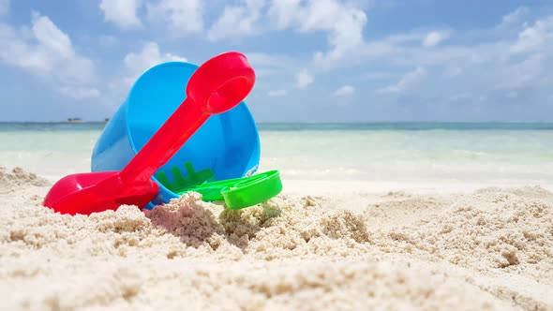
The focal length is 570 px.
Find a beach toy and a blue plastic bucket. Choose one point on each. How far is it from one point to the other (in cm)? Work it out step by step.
Beach toy: pixel (164, 142), depth ≈ 46.0 cm
Blue plastic bucket: pixel (201, 150), depth ≈ 67.9 cm
Gap in the image plane ≈ 0.4 cm
Depth gap = 67.9 - 46.0 = 21.9 cm
Straight-line distance = √(gap in the image plane² + depth gap²) = √(0.4² + 21.9²) = 21.9 cm
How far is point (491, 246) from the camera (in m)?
0.458
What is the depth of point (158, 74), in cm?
62.1
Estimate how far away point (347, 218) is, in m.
0.465
